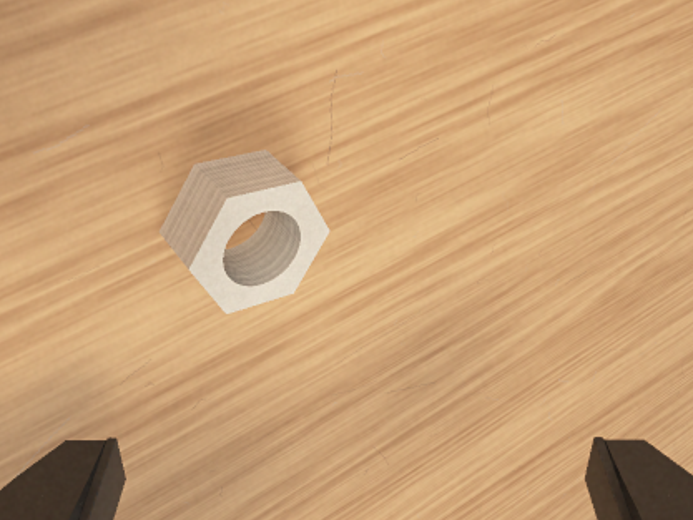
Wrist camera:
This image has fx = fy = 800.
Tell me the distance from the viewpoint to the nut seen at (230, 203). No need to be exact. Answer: Its depth is about 17 cm.
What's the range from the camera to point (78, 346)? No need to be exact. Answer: Point (78, 346) sits about 19 cm away.
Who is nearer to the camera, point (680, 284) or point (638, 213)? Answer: Point (638, 213), I think.
